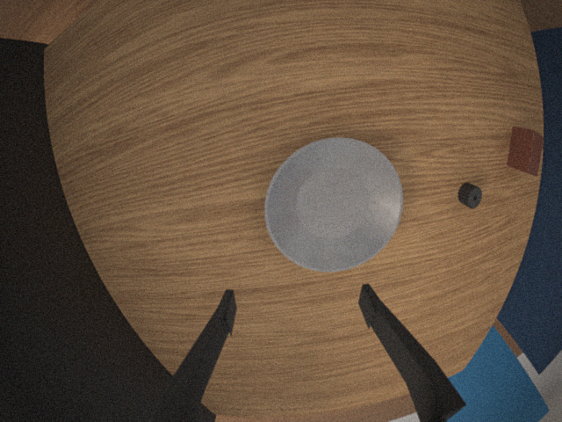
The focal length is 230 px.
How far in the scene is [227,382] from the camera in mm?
389

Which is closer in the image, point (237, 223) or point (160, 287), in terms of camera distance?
point (237, 223)

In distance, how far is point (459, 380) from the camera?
32.67 inches

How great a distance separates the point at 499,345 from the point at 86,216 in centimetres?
216.2

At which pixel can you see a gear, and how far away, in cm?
(470, 195), 21.0 cm

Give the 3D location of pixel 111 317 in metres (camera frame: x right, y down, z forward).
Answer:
(-0.294, 0.185, 0.288)

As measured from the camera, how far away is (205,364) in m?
0.08

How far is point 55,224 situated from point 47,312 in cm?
12.6

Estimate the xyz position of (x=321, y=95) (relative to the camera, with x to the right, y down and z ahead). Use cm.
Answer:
(4.0, -11.2, 20.0)

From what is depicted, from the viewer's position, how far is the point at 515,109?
0.18 m

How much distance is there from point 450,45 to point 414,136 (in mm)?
136

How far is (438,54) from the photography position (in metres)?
0.17

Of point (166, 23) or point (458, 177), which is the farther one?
point (458, 177)

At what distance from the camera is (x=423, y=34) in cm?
16.6

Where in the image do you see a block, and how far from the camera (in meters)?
[524, 150], 0.175 meters

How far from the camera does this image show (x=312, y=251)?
24.5 centimetres

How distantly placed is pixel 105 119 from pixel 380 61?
317 mm

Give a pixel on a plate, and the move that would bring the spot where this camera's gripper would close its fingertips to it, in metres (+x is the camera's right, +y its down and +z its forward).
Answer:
[334, 204], offset (0.045, -0.060, 0.106)

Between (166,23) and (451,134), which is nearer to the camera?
(166,23)

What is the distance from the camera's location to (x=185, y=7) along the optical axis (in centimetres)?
16.1
